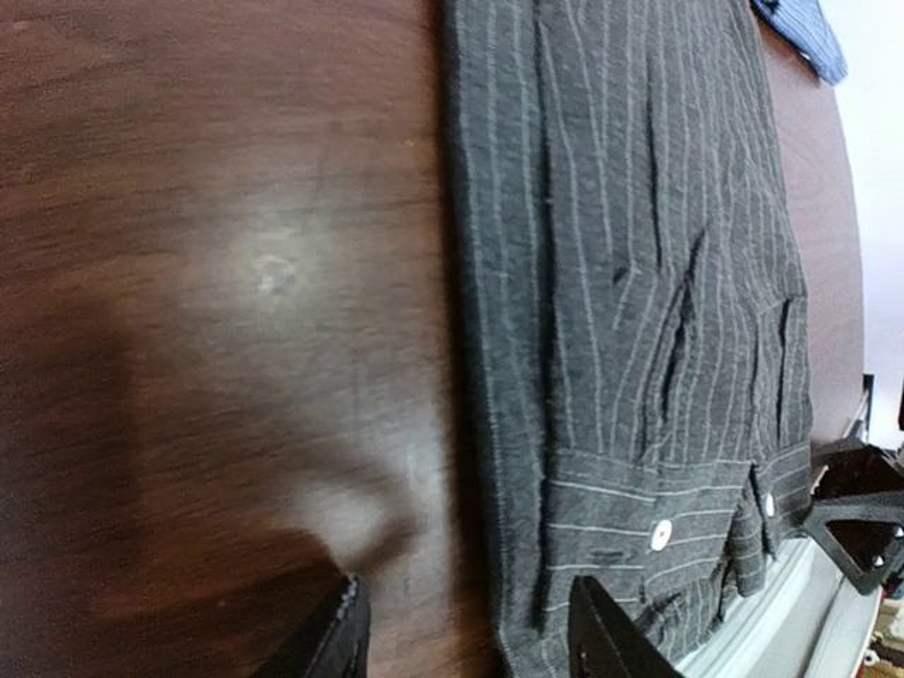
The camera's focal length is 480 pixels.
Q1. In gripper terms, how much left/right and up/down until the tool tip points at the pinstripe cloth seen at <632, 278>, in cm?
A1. right by 4.9 / up by 5.1

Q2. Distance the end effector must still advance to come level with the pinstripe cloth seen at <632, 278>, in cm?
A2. 7.0

